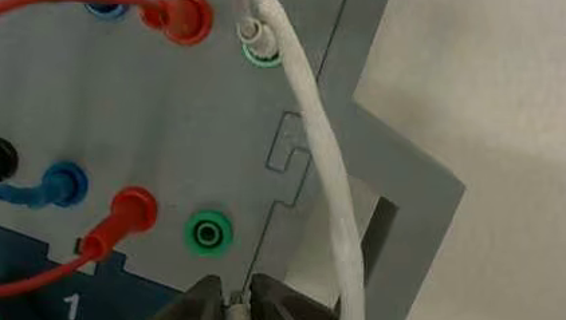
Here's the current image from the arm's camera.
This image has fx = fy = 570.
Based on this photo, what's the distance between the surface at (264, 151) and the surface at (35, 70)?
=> 7.1 cm
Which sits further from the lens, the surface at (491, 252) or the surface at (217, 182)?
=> the surface at (491, 252)
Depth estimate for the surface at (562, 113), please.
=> 24.0 cm
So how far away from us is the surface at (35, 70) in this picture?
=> 15.9 cm
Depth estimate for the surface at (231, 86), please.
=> 15.8 cm
